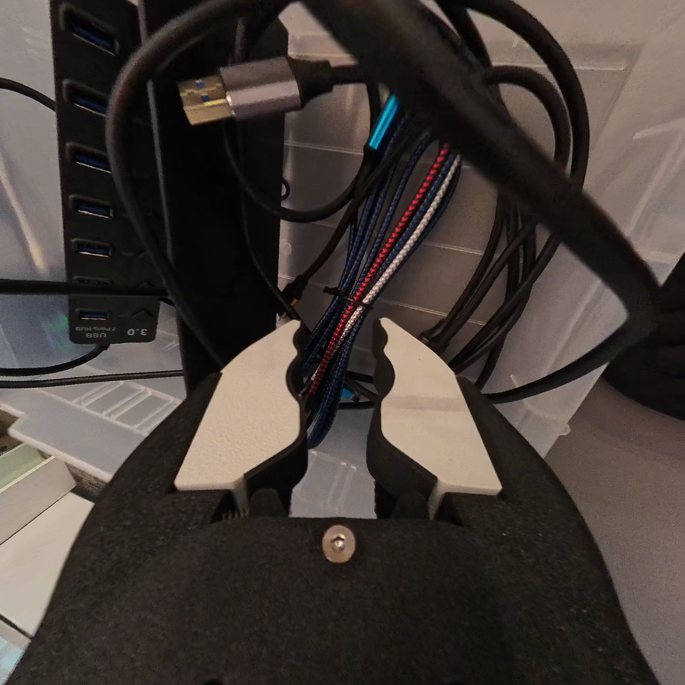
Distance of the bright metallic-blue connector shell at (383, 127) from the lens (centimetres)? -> 11.3
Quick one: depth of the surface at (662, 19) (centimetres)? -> 9.6
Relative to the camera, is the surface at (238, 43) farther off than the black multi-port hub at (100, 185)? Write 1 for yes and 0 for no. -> 0
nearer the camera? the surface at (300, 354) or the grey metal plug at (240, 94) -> grey metal plug at (240, 94)
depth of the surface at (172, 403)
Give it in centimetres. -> 17.9
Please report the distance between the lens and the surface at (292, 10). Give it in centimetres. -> 12.5
